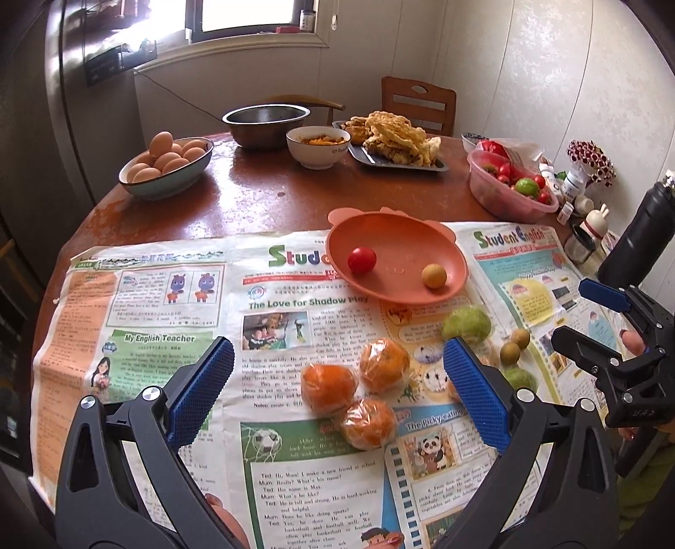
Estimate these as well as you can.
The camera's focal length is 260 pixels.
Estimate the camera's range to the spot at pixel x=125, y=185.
29.3cm
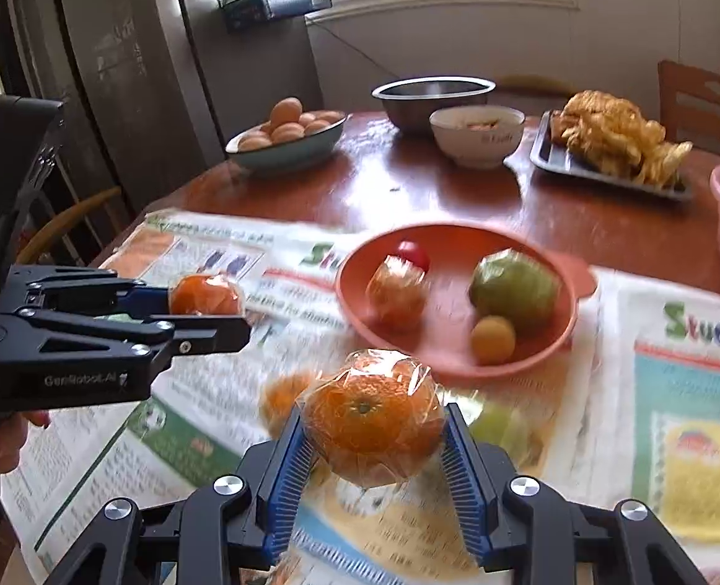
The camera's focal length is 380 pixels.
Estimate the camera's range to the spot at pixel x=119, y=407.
23.2cm
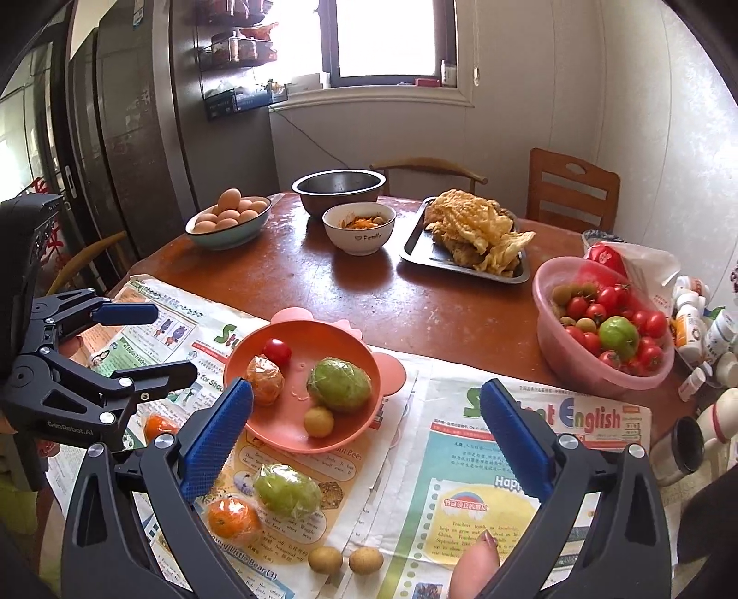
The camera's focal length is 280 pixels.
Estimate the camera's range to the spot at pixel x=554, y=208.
91.1cm
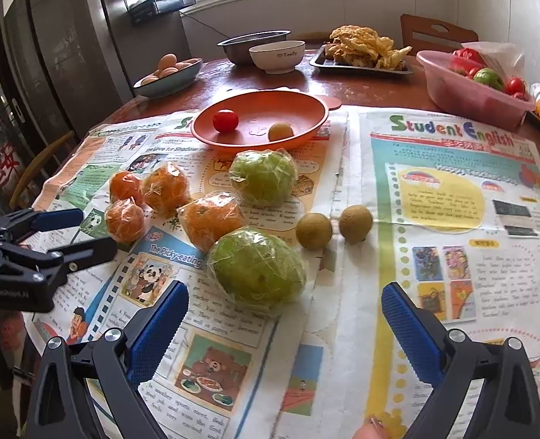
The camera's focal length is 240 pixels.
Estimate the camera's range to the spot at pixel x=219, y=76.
48.8cm
